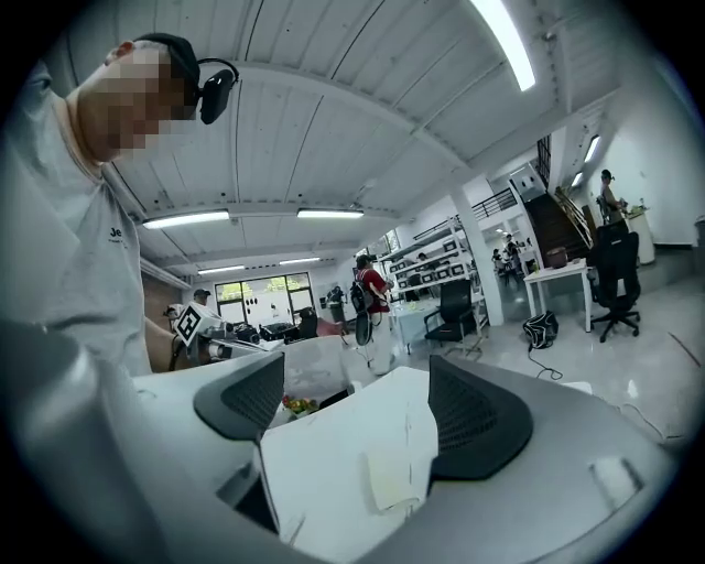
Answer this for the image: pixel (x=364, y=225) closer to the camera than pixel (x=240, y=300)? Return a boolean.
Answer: True
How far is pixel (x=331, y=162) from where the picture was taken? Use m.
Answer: 1.97
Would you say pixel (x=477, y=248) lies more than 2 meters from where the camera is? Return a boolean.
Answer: True
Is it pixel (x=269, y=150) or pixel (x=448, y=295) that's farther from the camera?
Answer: pixel (x=448, y=295)
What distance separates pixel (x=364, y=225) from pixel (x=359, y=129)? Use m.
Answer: 2.77
